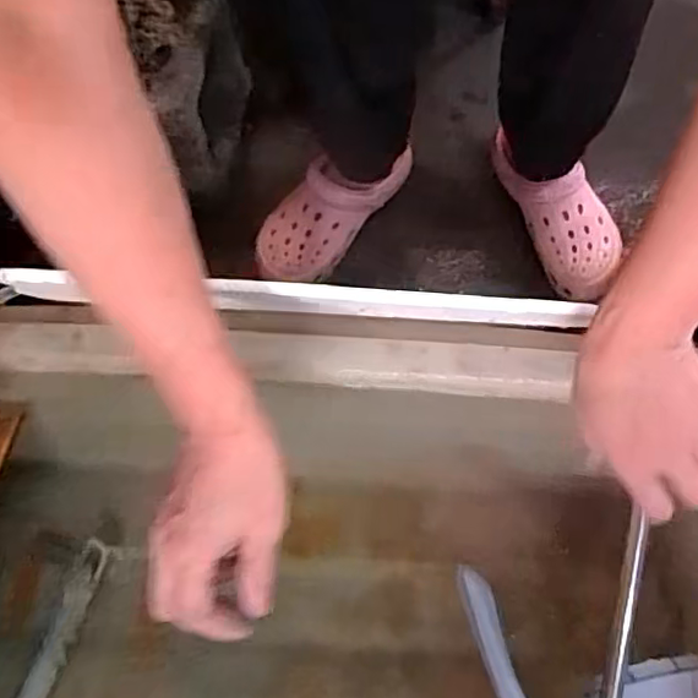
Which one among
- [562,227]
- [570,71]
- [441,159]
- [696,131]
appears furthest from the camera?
[441,159]

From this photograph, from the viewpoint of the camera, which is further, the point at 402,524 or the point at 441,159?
the point at 441,159

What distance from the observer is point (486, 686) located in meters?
0.63

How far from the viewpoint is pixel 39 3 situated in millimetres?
308

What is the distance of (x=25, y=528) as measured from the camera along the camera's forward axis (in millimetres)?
694

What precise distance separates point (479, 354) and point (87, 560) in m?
0.41

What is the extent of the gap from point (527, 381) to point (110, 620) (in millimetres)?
435

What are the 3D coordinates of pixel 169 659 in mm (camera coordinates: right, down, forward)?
(-158, 279, 668)

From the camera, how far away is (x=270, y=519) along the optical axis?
0.41m

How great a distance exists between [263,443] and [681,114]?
963mm

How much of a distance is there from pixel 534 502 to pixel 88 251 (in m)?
0.50

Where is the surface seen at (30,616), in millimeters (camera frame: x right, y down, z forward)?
(-280, 238, 674)

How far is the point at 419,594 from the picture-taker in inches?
26.93

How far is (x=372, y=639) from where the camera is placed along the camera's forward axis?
26.30 inches

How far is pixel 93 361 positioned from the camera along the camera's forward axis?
611mm

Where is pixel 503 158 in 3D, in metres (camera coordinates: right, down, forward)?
(0.190, -0.232, 0.868)

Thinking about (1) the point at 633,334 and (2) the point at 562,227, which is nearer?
(1) the point at 633,334

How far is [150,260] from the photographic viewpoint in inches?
14.37

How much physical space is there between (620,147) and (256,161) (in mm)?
589

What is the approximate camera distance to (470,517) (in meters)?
0.71

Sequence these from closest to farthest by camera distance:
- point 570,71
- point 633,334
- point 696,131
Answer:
point 696,131 → point 633,334 → point 570,71

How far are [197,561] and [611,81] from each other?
54.0cm

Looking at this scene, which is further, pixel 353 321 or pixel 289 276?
pixel 289 276
